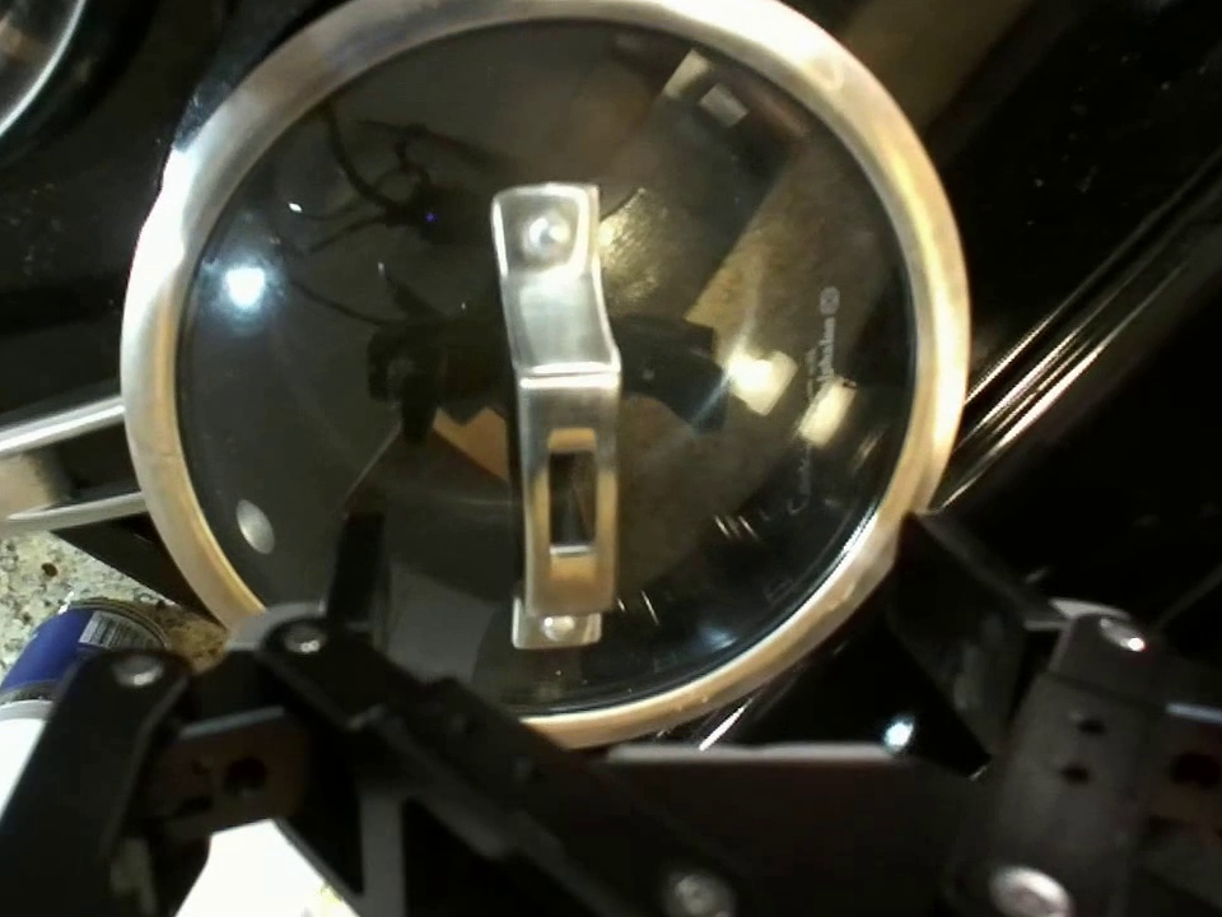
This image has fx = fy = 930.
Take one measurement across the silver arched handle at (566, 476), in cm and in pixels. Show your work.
Physical size ≈ 9.5 cm
Endpoints: (551, 184), (575, 645)
Size in the image = sqrt((575 - 551)^2 + (645 - 184)^2) = 462 px
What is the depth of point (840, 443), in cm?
22.4
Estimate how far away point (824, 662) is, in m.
0.403
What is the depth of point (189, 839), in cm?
11.0
